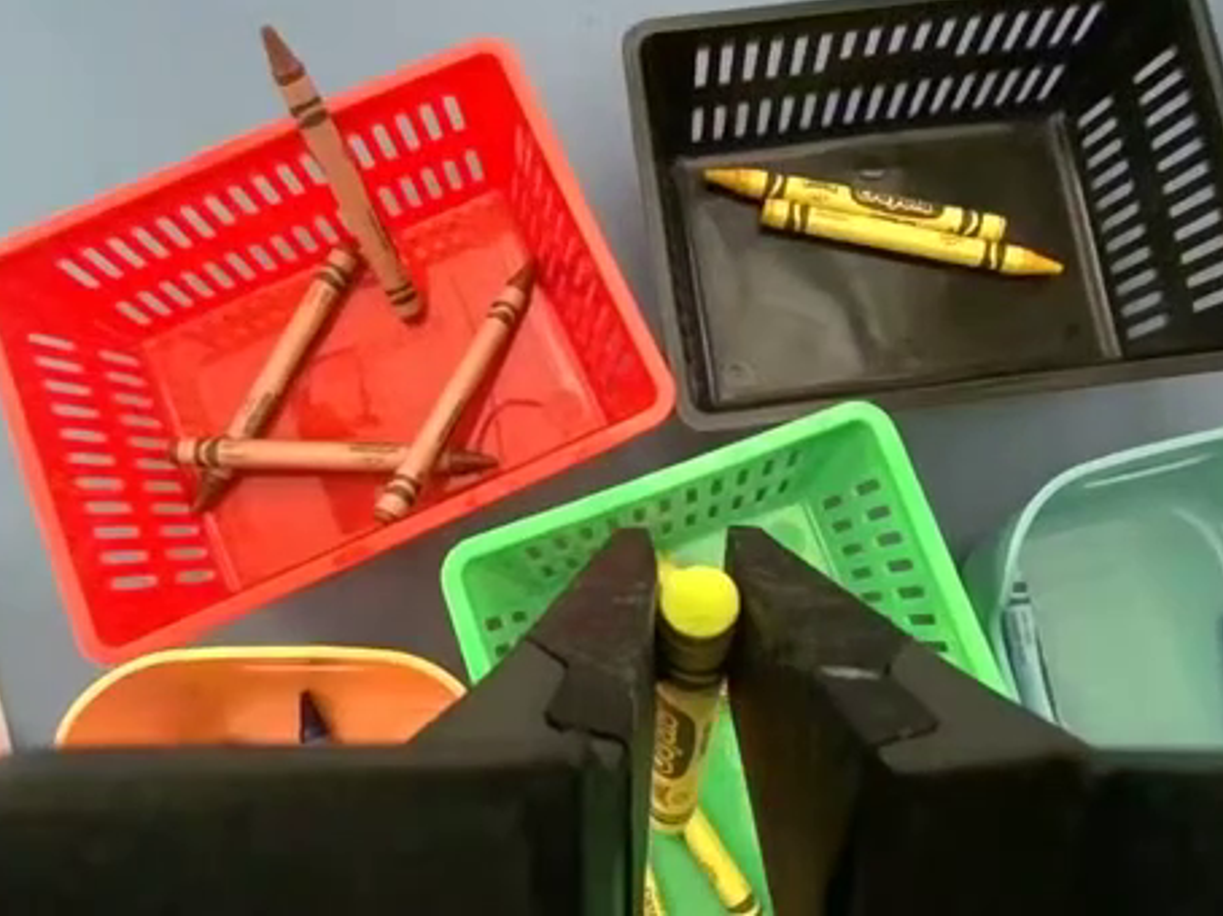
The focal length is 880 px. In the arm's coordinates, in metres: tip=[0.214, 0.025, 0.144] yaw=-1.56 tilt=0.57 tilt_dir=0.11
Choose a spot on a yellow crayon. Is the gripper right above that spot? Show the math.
Yellow crayon: pixel (690, 688)
Going straight down, the gripper lands at: (674, 595)
Gap right in the image ≈ 0.000 m
Gap up in the image ≈ -0.013 m
Image right, in the arm's axes = (cos(yaw), sin(yaw)) = (cos(-1.56), sin(-1.56)) = (0.011, -1.000)
Image up, in the arm's axes = (-sin(yaw), cos(yaw)) = (1.000, 0.011)
Move = gap right * image right + gap up * image up = 0.000 * (0.011, -1.000) + (-0.013) * (1.000, 0.011) = (-0.013, 0.000) m
Goal = tip + move = (0.214, 0.025) + (-0.013, 0.000) = (0.201, 0.025) m
Distance to move = sqrt((-0.013)^2 + 0.000^2) = 0.013 m
Lined up (within 0.02 m)? 0.013 < 0.02, so yes
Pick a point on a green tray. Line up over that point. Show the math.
Green tray: pixel (556, 553)
Going straight down, the gripper lands at: (674, 595)
Gap right in the image ≈ -0.030 m
Gap up in the image ≈ 0.009 m
Image right, in the arm's axes = (cos(yaw), sin(yaw)) = (cos(-1.56), sin(-1.56)) = (0.011, -1.000)
Image up, in the arm's axes = (-sin(yaw), cos(yaw)) = (1.000, 0.011)
Move = gap right * image right + gap up * image up = -0.030 * (0.011, -1.000) + 0.009 * (1.000, 0.011) = (0.009, 0.030) m
Goal = tip + move = (0.214, 0.025) + (0.009, 0.030) = (0.223, 0.055) m
Distance to move = sqrt(0.009^2 + 0.030^2) = 0.031 m
Lined up before moving (within 0.02 m)? 0.031 >= 0.02, so no
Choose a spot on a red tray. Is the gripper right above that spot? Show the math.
Red tray: pixel (47, 351)
Going straight down, the gripper lands at: (674, 595)
Gap right in the image ≈ -0.165 m
Gap up in the image ≈ 0.062 m
Image right, in the arm's axes = (cos(yaw), sin(yaw)) = (cos(-1.56), sin(-1.56)) = (0.011, -1.000)
Image up, in the arm's axes = (-sin(yaw), cos(yaw)) = (1.000, 0.011)
Move = gap right * image right + gap up * image up = -0.165 * (0.011, -1.000) + 0.062 * (1.000, 0.011) = (0.060, 0.166) m
Goal = tip + move = (0.214, 0.025) + (0.060, 0.166) = (0.274, 0.191) m
Distance to move = sqrt(0.060^2 + 0.166^2) = 0.177 m
Lined up (within 0.02 m)? 0.177 >= 0.02, so no
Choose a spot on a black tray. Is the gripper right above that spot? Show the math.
Black tray: pixel (1221, 243)
Going straight down, the gripper lands at: (674, 595)
Gap right in the image ≈ 0.144 m
Gap up in the image ≈ 0.089 m
Image right, in the arm's axes = (cos(yaw), sin(yaw)) = (cos(-1.56), sin(-1.56)) = (0.011, -1.000)
Image up, in the arm's axes = (-sin(yaw), cos(yaw)) = (1.000, 0.011)
Move = gap right * image right + gap up * image up = 0.144 * (0.011, -1.000) + 0.089 * (1.000, 0.011) = (0.091, -0.143) m
Goal = tip + move = (0.214, 0.025) + (0.091, -0.143) = (0.305, -0.118) m
Distance to move = sqrt(0.091^2 + (-0.143)^2) = 0.169 m
Lined up (within 0.02 m)? 0.169 >= 0.02, so no
